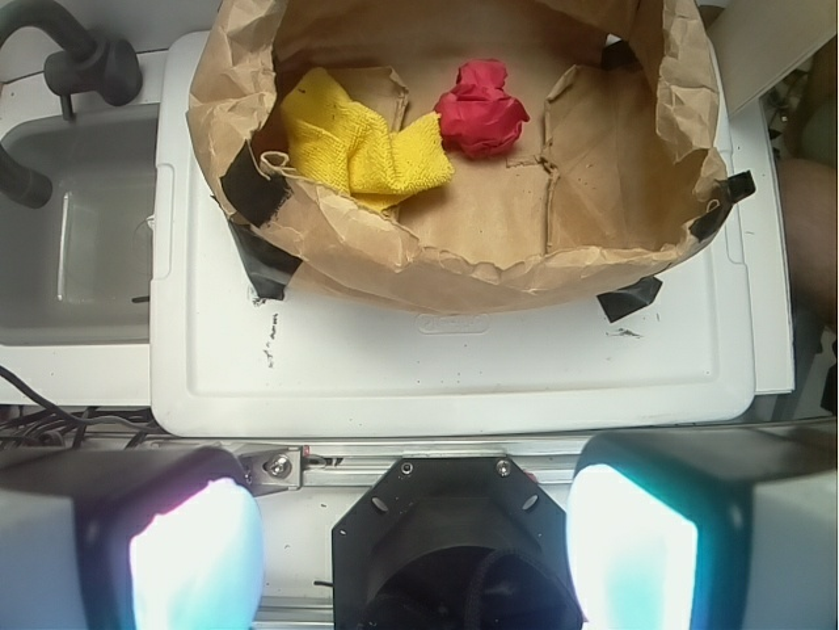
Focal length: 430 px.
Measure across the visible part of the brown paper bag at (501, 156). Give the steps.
Real span ≈ 23.8 cm
Endpoints: (197, 156), (719, 156)
Apparent span = 719 − 197 = 522 px
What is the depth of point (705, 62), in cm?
19.1
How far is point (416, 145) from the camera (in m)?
0.267
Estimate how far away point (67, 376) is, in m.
0.301
